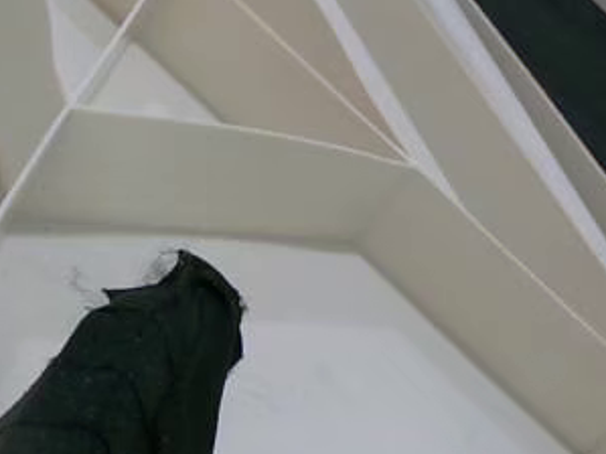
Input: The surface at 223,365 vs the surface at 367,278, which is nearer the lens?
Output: the surface at 223,365
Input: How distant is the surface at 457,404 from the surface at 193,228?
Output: 8.2 cm
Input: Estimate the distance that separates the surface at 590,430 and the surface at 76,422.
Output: 18.7 cm
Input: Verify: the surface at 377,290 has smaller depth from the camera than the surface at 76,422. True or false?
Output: false
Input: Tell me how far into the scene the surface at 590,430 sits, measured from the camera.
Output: 22.4 cm
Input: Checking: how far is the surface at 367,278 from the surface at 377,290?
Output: 0.4 cm
